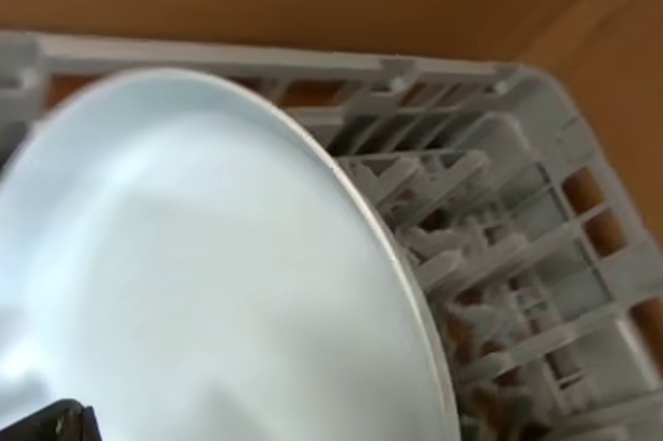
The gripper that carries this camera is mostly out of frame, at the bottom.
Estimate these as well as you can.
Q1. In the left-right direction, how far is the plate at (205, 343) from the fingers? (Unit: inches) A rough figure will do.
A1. Left by 2 in

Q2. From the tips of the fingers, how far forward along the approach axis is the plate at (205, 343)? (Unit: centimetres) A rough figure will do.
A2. Roughly 7 cm

